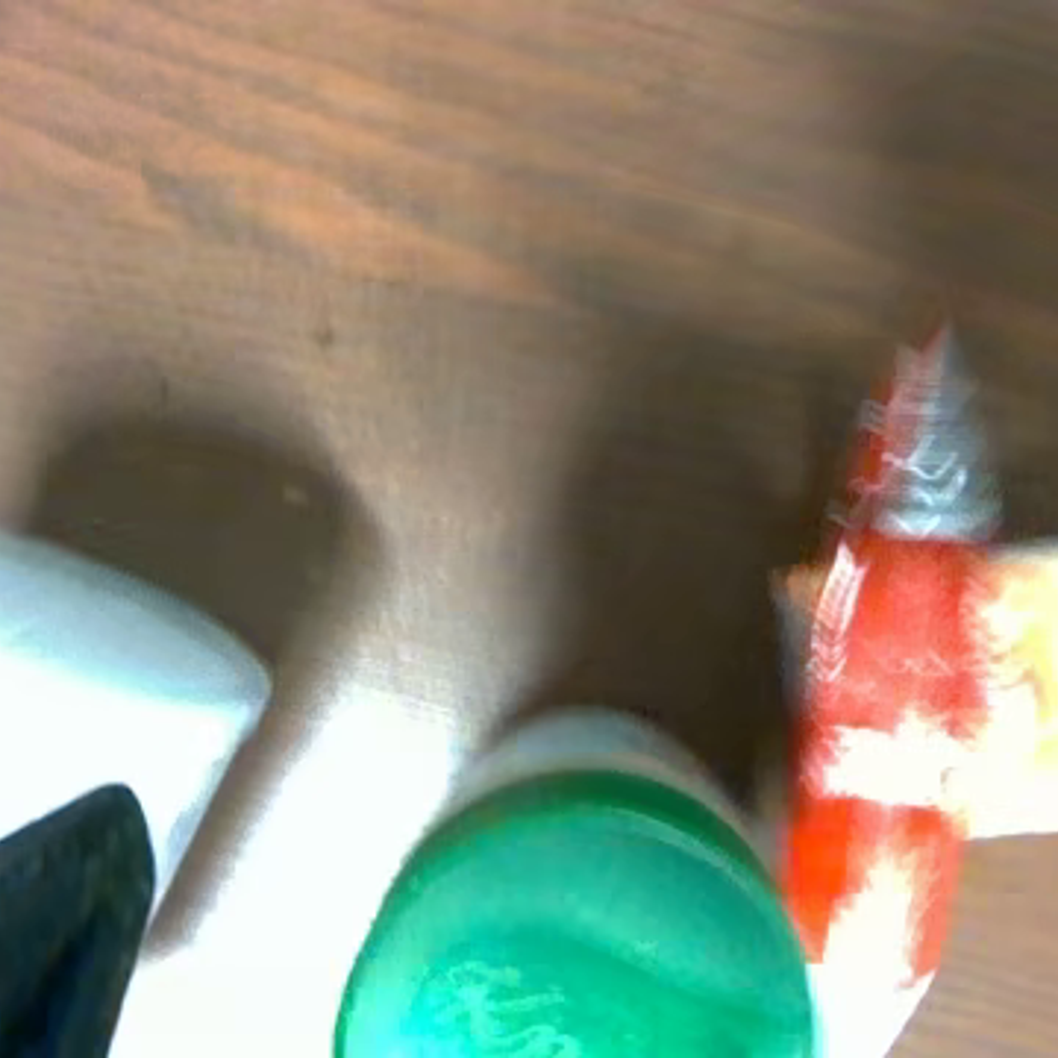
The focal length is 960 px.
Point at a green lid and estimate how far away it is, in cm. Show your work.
Position in the image: (583, 938)
Opposite edges: (380, 913), (783, 913)
Size in pixels = 783 - 380 = 403 px
Actual size: about 5.3 cm
Depth = focal length * actual size / size in pixels = 960 * 5.3 / 403 = 12.6 cm
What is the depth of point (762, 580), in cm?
21.1
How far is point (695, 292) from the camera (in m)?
0.215
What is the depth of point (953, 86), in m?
0.218
